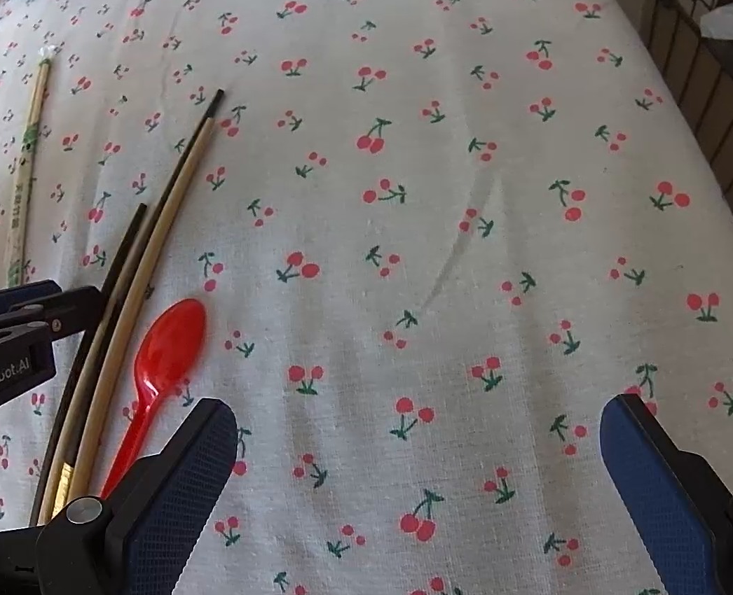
pixel (670, 386) depth (centimetres) = 15
camera-to-pixel (366, 551) distance (centimetres) = 17
pixel (554, 238)/pixel (76, 344) closer to camera = pixel (554, 238)
straight-line distance pixel (670, 386) to pixel (554, 238) (centimetres) = 7
pixel (18, 85) camera distance (centimetres) = 30
depth at pixel (197, 348) (centimetres) = 21
